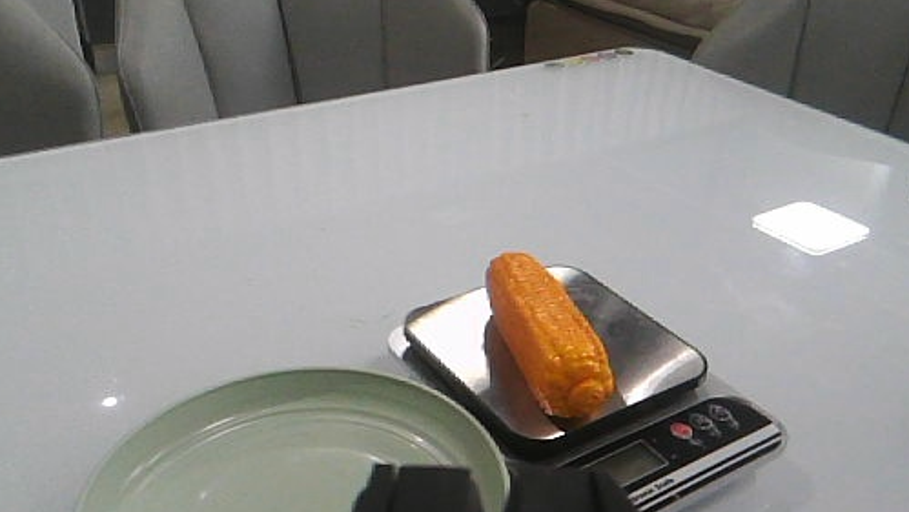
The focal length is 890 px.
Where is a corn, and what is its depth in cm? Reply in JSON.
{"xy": [561, 358], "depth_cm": 43.7}
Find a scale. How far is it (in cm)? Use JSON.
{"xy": [667, 440], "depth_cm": 46.9}
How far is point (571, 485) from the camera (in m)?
0.107
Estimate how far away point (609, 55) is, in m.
1.120
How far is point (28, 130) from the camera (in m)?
0.985
